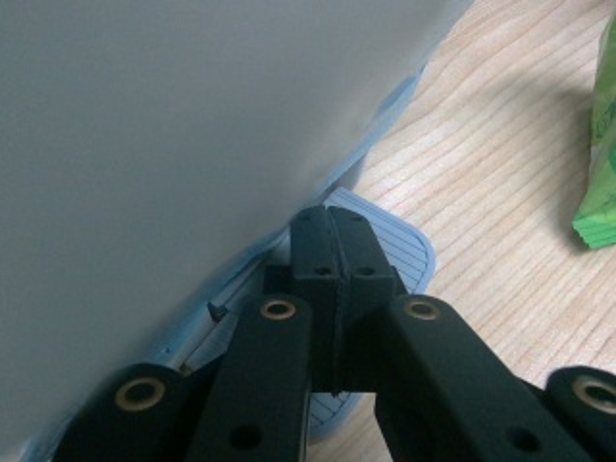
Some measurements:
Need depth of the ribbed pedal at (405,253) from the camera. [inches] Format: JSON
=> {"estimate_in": 4.2}
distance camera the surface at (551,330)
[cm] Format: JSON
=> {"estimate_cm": 11.8}
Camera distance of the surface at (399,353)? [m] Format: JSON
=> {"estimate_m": 0.064}
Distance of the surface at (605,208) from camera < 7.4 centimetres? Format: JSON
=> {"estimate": false}
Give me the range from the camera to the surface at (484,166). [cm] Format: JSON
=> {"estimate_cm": 15.3}
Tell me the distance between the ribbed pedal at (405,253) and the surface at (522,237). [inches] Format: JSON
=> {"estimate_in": 2.0}
